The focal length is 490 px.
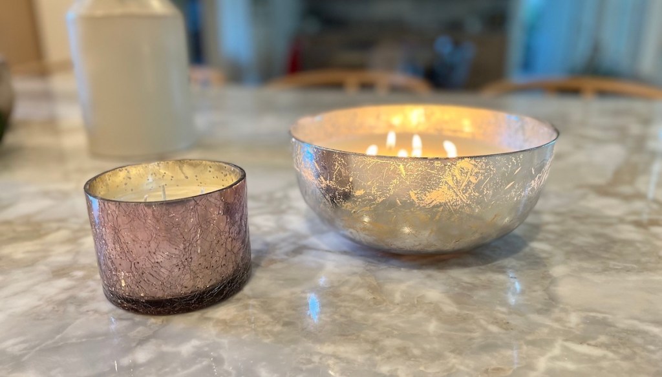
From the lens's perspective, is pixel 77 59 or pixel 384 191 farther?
pixel 77 59

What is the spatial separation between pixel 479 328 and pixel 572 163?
1.40 feet

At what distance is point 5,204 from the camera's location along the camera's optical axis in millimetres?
514

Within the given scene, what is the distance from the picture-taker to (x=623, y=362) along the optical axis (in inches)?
10.6

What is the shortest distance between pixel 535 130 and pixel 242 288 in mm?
274

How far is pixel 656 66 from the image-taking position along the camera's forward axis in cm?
265

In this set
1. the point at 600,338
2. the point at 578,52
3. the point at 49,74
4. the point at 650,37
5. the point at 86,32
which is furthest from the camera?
the point at 578,52

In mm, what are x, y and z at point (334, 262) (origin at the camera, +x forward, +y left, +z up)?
(380, -3, -57)

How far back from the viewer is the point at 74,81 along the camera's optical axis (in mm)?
1426

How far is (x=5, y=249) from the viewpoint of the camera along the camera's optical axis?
0.41 m

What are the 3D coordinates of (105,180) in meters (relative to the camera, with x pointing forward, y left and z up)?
(0.35, 0.16, 0.01)

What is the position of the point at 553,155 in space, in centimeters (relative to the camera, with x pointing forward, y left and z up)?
(35, -16, 2)

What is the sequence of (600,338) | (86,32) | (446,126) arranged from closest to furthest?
(600,338)
(446,126)
(86,32)

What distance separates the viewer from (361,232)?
0.35 metres

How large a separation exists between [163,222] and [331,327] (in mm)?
120

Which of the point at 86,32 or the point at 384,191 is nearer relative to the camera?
the point at 384,191

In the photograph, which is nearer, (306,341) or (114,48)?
(306,341)

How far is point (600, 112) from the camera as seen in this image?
3.17ft

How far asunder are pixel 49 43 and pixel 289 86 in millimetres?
1127

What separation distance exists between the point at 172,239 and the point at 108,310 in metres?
0.08

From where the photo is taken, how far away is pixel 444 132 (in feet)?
1.62

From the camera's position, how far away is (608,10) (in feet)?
10.8

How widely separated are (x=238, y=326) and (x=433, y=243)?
0.46ft
